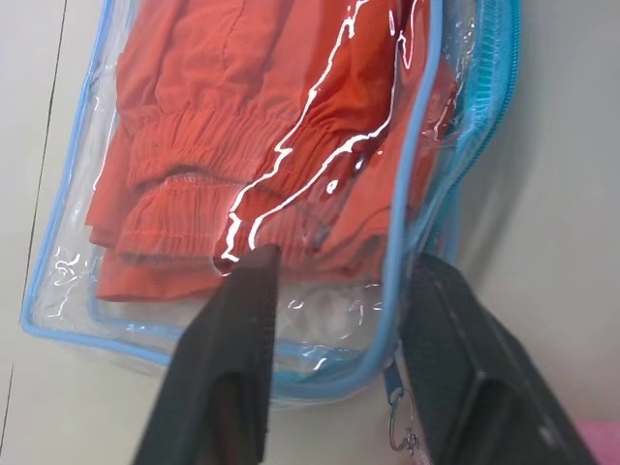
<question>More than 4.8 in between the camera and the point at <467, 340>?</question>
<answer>No.</answer>
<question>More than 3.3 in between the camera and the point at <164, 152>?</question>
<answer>Yes.</answer>
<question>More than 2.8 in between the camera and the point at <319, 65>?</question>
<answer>Yes.</answer>
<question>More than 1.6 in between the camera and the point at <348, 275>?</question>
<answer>Yes.</answer>
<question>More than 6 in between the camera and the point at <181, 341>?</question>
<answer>No.</answer>
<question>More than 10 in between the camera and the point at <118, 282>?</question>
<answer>No.</answer>
